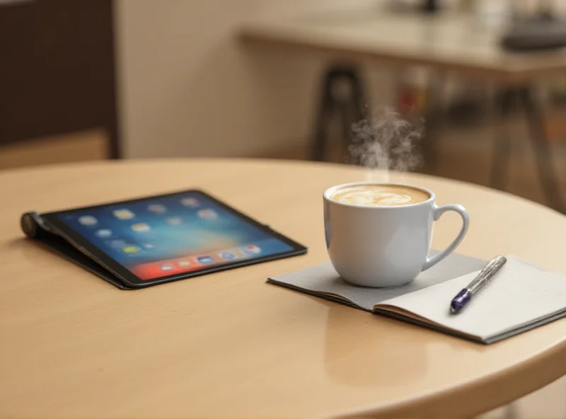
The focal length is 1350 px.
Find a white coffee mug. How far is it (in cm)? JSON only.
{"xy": [384, 238], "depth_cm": 110.8}
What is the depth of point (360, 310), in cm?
110.0
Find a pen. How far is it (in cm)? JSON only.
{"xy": [476, 284], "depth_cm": 110.1}
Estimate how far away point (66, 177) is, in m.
1.495
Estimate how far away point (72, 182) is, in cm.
147.4
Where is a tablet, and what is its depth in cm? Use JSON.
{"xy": [168, 236], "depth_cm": 125.0}
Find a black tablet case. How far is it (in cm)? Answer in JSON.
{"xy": [65, 249], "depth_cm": 124.0}
